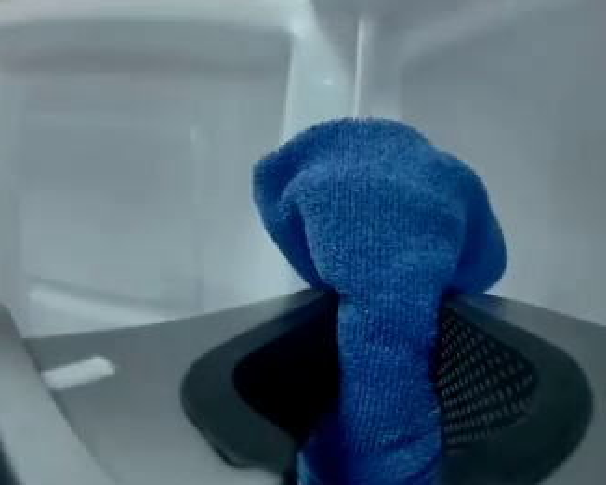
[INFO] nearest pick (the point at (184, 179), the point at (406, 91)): the point at (406, 91)
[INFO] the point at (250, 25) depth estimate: 12 cm
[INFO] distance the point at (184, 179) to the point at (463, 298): 15 cm
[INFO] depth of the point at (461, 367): 8 cm
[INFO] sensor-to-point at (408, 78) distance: 10 cm
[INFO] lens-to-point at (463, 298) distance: 9 cm
